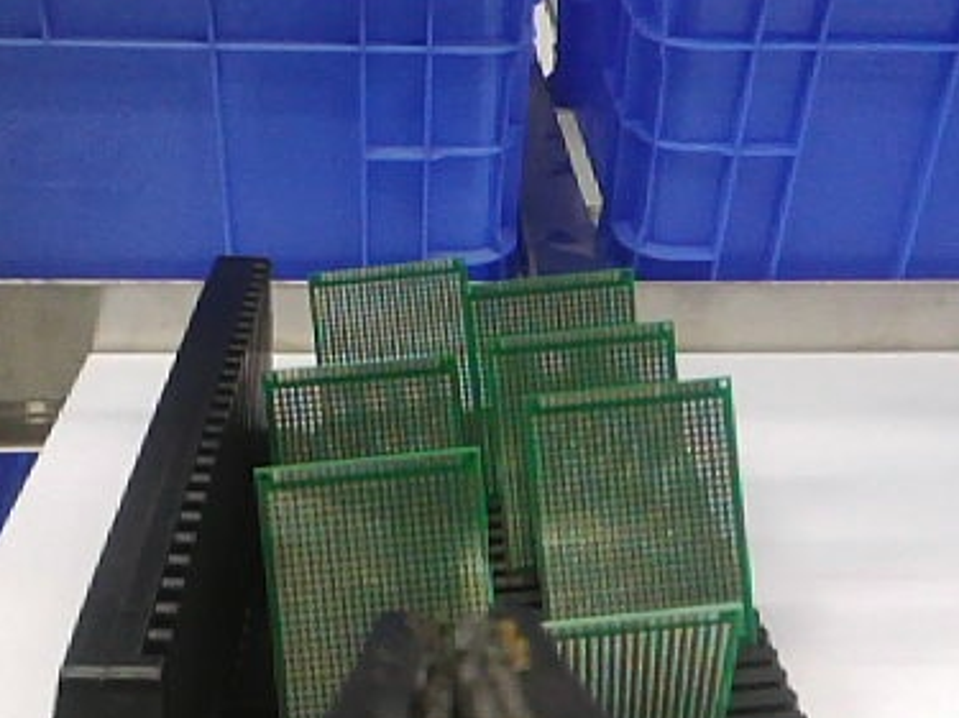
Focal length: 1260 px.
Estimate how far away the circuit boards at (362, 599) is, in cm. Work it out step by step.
True span ~ 5.8 cm
Opposite edges: (271, 609), (492, 586)
Span in the image = sqrt((492 - 271)**2 + (609 - 586)**2) = 222 px
Distance from the camera = focal length * true span / span in the image = 1260 * 5.8 / 222 = 32.9 cm
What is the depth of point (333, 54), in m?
0.52
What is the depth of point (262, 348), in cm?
42.2
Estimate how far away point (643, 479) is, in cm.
36.0
